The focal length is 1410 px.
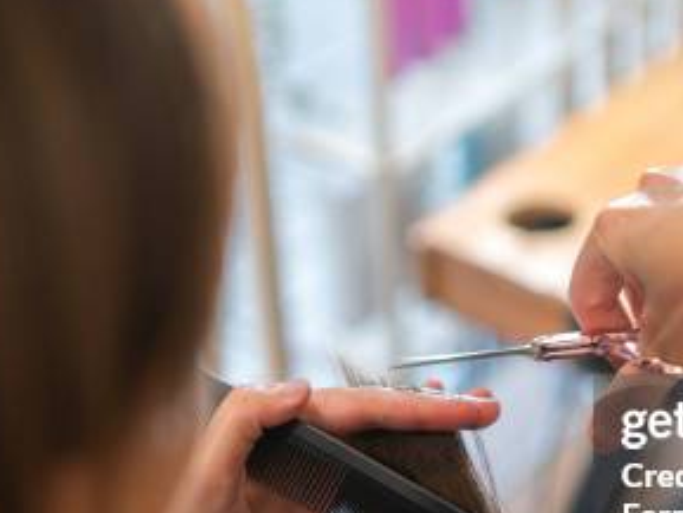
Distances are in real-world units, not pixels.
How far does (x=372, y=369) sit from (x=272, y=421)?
0.49 feet

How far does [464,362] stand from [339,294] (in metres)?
1.19

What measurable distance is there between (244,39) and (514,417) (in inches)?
24.3

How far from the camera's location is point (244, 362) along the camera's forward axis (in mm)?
1552

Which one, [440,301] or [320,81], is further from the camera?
[320,81]

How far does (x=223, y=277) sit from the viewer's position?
40 centimetres

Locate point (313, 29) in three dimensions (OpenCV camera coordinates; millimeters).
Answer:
(-32, -265, 1666)

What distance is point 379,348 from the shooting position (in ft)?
6.25

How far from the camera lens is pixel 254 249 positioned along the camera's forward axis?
4.93 ft

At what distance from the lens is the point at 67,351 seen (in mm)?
345

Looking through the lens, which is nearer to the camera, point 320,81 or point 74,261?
point 74,261

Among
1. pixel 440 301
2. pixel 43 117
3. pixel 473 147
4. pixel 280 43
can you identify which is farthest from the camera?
pixel 473 147

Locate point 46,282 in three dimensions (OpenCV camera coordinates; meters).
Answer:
(-0.07, 0.01, 0.34)

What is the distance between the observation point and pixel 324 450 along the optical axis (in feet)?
1.90

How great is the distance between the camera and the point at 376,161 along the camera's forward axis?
165 centimetres

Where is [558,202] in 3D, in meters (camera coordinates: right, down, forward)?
(0.19, -0.05, 1.22)

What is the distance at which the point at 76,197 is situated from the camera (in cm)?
34

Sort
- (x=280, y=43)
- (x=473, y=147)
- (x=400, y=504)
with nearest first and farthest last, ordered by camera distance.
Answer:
(x=400, y=504) → (x=280, y=43) → (x=473, y=147)

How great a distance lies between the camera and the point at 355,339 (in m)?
1.95

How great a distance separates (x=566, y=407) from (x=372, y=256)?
3.14 ft

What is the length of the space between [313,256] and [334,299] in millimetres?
67

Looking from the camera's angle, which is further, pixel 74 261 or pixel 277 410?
pixel 277 410

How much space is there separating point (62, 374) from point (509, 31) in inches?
63.1
